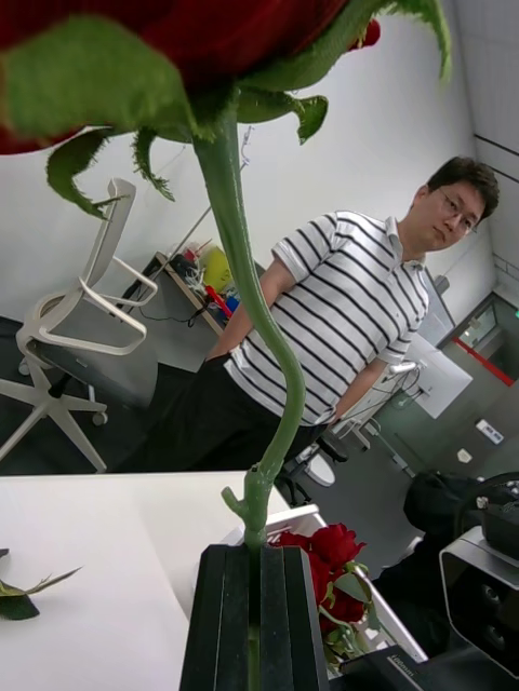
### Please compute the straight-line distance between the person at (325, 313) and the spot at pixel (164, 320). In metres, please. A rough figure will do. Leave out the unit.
1.7

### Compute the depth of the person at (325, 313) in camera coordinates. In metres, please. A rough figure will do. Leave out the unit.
1.1

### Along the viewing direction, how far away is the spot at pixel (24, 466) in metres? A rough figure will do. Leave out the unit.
1.5

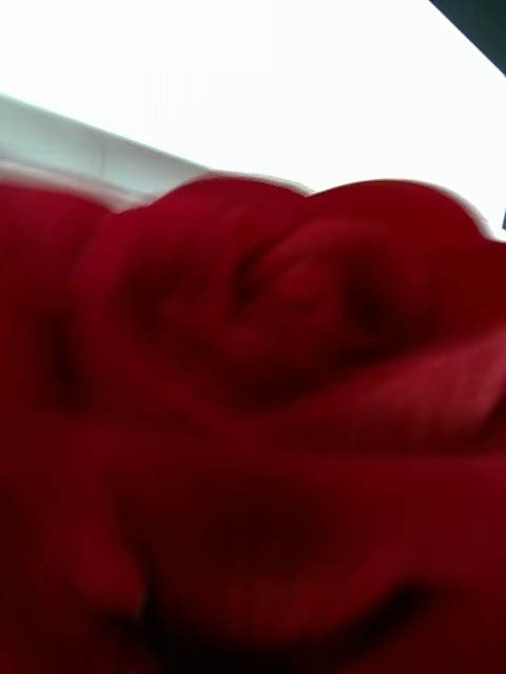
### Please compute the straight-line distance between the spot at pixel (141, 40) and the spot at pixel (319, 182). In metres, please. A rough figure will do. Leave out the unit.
0.1

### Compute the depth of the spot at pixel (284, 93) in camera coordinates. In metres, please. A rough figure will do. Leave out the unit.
0.2

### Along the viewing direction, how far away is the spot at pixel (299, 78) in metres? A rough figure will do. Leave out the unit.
0.2

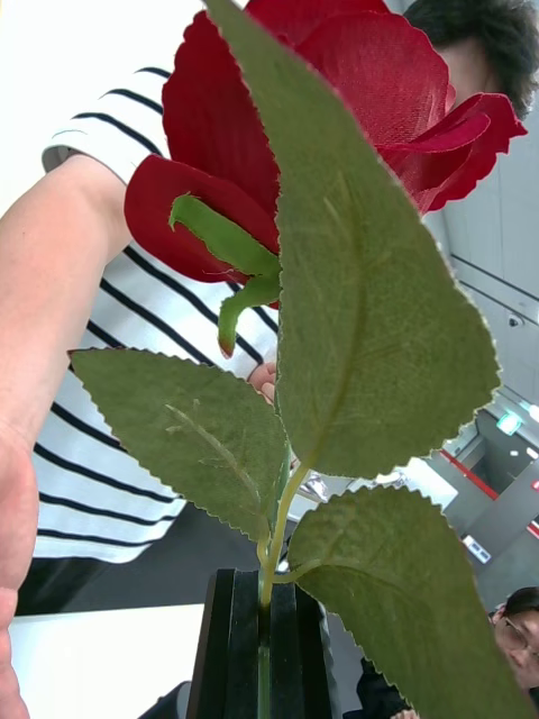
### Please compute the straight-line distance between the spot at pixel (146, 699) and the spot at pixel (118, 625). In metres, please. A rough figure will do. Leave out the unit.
0.1

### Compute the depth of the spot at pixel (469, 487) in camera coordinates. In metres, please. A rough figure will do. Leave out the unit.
4.9

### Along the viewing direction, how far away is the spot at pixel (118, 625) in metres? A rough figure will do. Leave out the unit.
0.6

